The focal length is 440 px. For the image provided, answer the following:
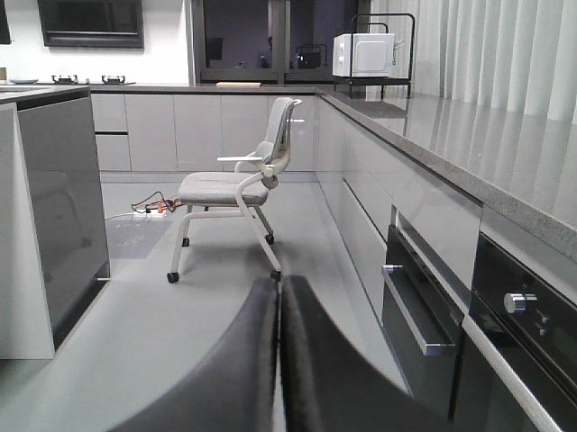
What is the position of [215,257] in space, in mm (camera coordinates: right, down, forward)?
(-336, 337, 2439)

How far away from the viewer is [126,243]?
103.43 inches

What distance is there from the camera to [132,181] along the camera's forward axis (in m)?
3.89

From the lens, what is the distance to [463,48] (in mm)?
2360

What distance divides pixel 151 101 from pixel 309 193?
151.2cm

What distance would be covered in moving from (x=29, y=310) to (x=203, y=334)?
2.026 feet

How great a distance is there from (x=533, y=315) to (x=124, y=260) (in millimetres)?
2119

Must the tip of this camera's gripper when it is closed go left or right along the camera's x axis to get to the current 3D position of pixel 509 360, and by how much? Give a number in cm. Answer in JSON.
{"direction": "right", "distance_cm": 37.2}

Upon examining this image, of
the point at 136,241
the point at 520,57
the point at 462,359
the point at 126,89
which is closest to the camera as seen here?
the point at 462,359

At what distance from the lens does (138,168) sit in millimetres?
3853

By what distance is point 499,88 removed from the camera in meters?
2.01

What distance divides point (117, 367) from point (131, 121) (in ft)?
8.47

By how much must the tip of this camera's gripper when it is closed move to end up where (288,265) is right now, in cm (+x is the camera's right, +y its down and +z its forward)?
(5.7, 33.4, 223.5)

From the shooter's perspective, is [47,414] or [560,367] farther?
[47,414]

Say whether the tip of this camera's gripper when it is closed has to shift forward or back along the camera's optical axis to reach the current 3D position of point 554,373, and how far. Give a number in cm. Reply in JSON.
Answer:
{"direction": "forward", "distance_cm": 49.2}

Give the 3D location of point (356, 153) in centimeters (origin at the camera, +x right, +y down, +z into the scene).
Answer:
(35.5, -19.3, 199.4)

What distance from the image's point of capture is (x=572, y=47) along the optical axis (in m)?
1.52

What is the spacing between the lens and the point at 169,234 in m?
2.76

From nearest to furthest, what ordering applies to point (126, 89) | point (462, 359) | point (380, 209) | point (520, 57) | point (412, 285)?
point (462, 359), point (412, 285), point (380, 209), point (520, 57), point (126, 89)

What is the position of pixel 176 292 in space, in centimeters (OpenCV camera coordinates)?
(-46.8, 44.4, 206.9)

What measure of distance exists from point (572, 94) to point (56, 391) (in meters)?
1.99

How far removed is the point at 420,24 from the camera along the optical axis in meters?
2.96

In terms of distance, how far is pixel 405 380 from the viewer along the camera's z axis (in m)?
1.38

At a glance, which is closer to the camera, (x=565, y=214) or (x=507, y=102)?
(x=565, y=214)

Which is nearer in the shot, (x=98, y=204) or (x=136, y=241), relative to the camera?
(x=98, y=204)

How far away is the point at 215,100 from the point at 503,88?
89.36 inches

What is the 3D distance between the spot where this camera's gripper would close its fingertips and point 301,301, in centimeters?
2.1
